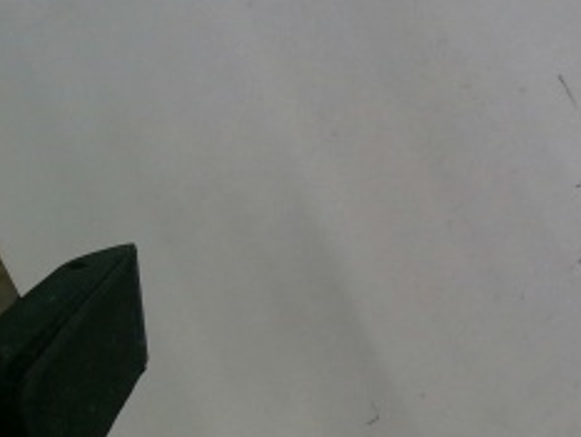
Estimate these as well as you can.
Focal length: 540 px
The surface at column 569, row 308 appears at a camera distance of 212 mm.
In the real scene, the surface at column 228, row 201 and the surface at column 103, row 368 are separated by 143 mm, point to point.
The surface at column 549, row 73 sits 222 mm from the camera.
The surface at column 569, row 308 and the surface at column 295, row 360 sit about 113 mm from each other.
